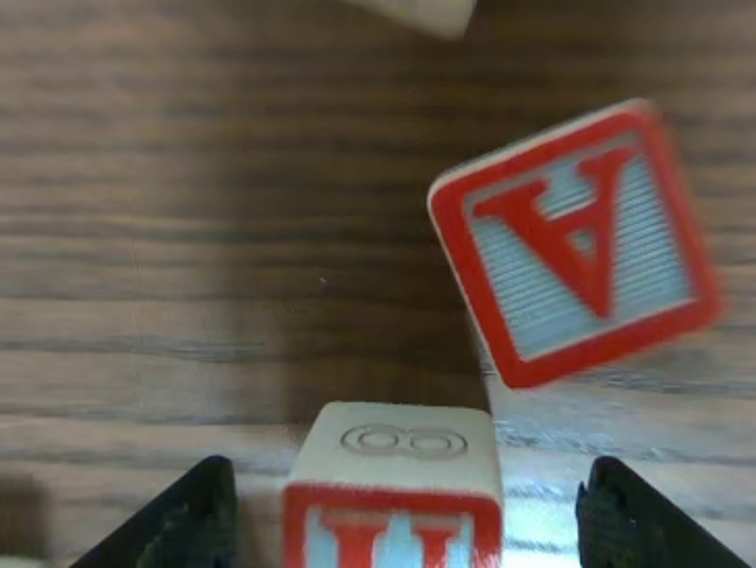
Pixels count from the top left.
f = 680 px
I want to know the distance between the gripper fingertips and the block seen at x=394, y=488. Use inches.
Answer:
0.3 in, roughly.
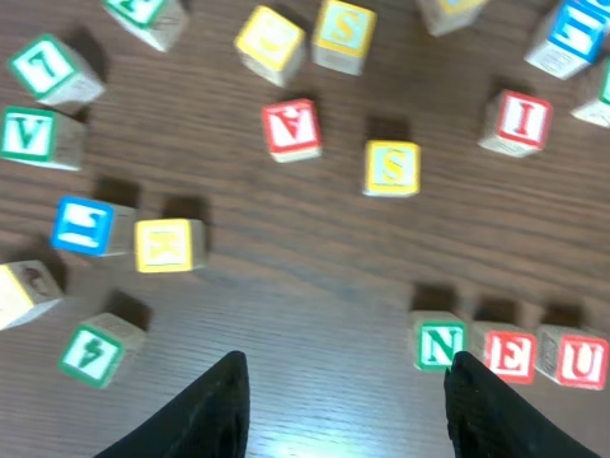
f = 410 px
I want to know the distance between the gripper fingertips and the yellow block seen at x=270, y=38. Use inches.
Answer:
8.4 in, roughly.
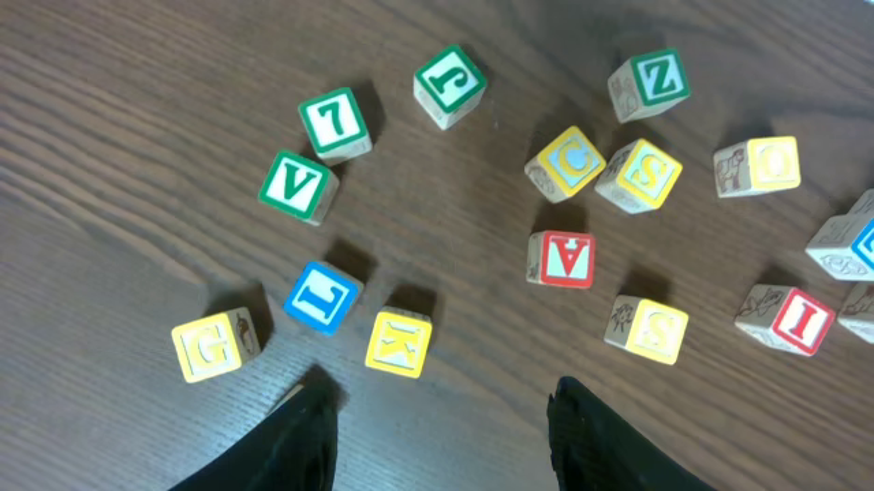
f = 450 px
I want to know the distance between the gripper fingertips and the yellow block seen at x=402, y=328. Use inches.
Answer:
5.6 in, roughly.
